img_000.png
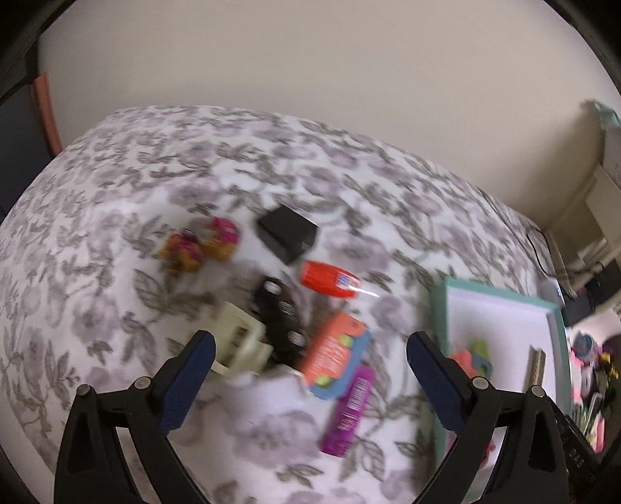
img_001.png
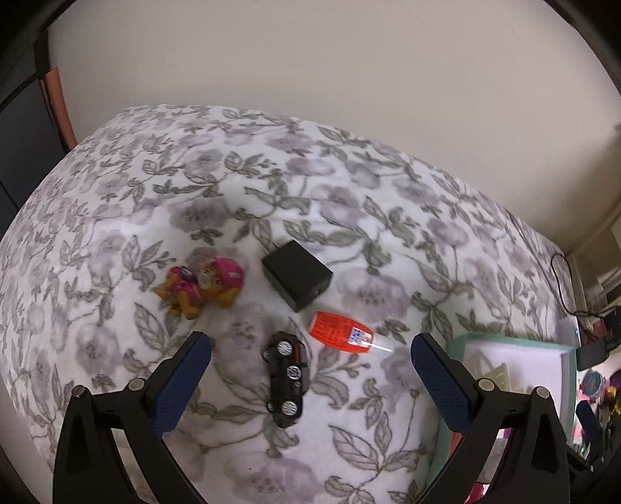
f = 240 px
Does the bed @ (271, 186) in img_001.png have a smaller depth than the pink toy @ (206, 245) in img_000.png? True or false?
false
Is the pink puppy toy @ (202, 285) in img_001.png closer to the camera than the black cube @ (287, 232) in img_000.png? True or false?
true
